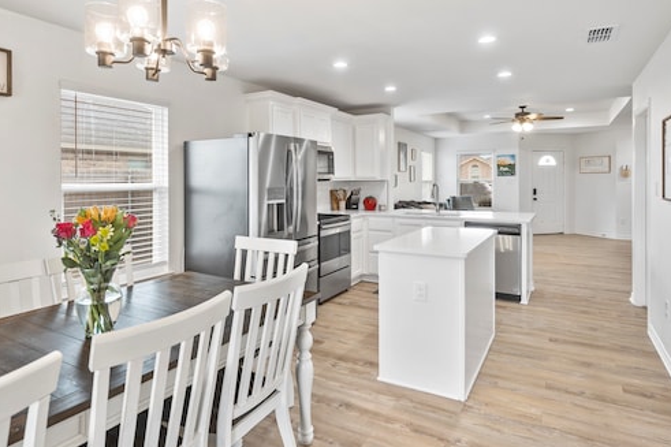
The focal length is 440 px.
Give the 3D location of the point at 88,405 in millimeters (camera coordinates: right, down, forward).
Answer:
(-659, 483, 1141)

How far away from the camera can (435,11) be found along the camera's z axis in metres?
2.91

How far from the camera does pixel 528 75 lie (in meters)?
4.78

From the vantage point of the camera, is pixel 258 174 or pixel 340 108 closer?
pixel 258 174

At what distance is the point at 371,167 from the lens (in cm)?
635

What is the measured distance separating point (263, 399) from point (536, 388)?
199 centimetres

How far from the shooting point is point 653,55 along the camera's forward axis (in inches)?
155

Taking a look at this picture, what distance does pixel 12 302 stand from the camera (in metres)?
2.02

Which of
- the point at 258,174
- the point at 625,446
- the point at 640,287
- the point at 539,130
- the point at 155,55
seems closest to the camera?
the point at 155,55

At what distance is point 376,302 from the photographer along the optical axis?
4961 millimetres

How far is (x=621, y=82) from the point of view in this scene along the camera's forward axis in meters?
5.14

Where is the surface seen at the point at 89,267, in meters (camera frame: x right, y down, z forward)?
(-0.92, 0.16, 1.59)

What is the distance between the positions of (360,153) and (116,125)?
144 inches

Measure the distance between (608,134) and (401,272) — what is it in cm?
957

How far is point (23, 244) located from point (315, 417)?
2.18 metres

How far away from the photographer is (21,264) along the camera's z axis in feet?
6.63

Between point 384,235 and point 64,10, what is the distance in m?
4.21

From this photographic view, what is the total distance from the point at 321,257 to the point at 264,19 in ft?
8.59

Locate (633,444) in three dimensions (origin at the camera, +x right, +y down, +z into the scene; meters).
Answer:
(1.52, 1.13, 2.34)

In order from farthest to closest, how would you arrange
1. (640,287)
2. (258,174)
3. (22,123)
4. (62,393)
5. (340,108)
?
(340,108)
(640,287)
(258,174)
(22,123)
(62,393)

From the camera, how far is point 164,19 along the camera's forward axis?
70.8 inches

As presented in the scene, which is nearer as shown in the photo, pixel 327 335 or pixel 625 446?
pixel 625 446

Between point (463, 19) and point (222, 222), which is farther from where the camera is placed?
point (222, 222)
